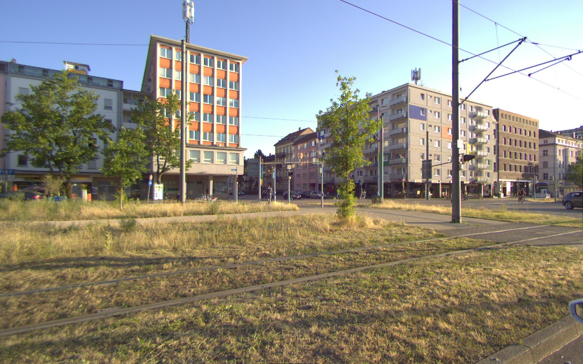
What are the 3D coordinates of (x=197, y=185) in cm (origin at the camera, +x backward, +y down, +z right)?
(-5208, 24, -1682)

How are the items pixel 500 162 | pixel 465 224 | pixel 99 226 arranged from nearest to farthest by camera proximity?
1. pixel 99 226
2. pixel 465 224
3. pixel 500 162

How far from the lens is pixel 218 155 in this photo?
47677mm

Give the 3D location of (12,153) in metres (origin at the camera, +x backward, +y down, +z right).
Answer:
(-40.15, -3.96, -37.77)

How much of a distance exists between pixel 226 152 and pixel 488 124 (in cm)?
6146

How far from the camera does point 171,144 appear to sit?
37001 mm

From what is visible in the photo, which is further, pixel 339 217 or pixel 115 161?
pixel 115 161

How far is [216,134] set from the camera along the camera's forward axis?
5126 cm

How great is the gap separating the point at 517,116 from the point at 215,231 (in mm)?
93465

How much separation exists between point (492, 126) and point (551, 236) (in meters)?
75.9

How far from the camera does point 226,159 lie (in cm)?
4774

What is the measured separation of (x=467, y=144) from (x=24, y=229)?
244ft

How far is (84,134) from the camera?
3572 cm

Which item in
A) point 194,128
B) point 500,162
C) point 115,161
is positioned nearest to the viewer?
point 115,161

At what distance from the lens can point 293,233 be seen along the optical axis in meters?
9.74

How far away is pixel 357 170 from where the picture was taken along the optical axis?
6798 cm

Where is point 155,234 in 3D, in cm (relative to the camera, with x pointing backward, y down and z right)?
(-956, 154, -441)

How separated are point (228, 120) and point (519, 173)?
74949 millimetres

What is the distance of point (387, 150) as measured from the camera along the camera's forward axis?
60.2 m

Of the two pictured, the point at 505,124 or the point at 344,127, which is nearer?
the point at 344,127

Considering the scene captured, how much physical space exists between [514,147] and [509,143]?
3015 mm

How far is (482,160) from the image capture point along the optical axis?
226 ft

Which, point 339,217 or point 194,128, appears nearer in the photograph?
point 339,217
